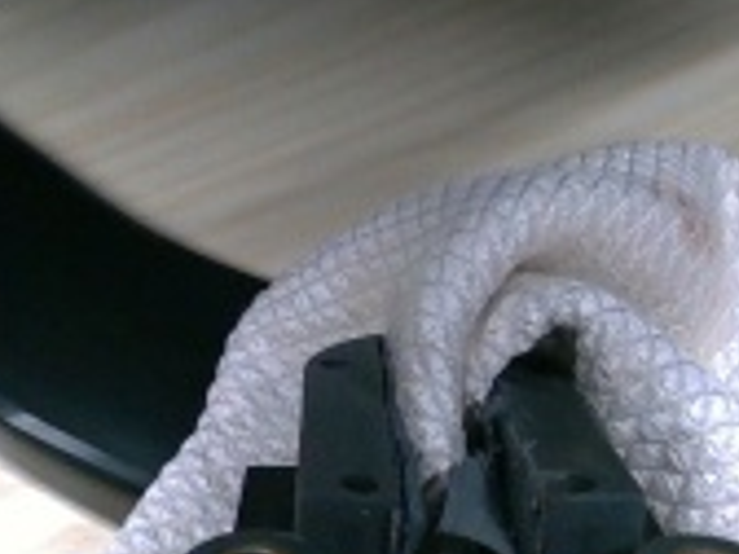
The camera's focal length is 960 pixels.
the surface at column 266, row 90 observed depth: 18 cm
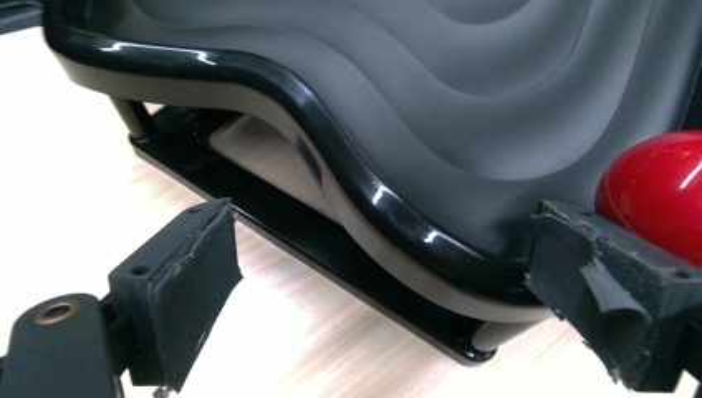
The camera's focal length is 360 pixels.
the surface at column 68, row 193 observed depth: 23 cm
